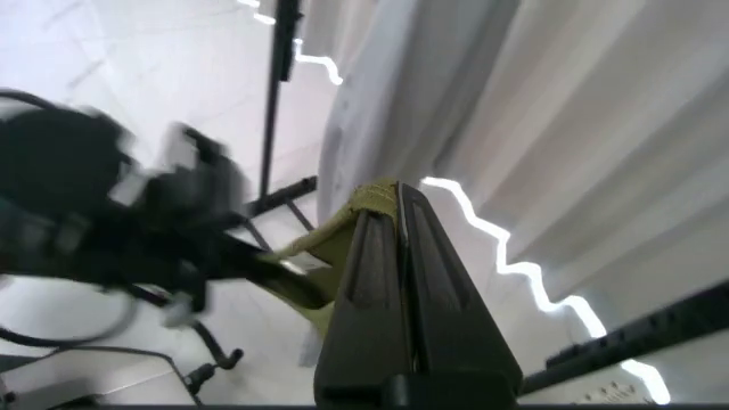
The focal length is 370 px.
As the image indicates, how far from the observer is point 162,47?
143.9 centimetres

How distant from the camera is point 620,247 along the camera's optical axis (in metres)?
0.952

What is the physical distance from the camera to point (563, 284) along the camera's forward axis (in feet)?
3.619

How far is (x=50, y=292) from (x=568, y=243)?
1.351 meters

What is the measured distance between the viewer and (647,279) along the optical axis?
0.966 metres

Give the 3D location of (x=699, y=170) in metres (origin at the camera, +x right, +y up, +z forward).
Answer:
(0.727, 0.073, 0.793)

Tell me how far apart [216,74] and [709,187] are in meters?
1.513

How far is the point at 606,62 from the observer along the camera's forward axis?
85.5 cm

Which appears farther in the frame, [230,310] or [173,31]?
[173,31]

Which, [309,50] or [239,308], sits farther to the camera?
[309,50]

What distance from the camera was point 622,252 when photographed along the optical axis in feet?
3.118

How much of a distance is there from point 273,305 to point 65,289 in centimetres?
49.9

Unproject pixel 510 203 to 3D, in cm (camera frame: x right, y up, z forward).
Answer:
(47.0, 0.3, 117.9)

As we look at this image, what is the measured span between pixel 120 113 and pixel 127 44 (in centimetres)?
39.1

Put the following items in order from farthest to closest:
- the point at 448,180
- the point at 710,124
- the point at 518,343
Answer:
the point at 448,180
the point at 518,343
the point at 710,124

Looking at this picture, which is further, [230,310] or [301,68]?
[301,68]

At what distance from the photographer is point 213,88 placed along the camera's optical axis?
1366 millimetres

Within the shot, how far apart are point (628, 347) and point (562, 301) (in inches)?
30.16

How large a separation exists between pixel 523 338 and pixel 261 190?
853 mm

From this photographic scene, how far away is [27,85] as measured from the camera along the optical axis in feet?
3.851

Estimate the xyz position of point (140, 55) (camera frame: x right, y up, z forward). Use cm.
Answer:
(-83.6, 56.1, 138.6)

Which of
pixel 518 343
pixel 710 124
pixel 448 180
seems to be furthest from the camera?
pixel 448 180

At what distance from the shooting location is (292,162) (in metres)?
1.244
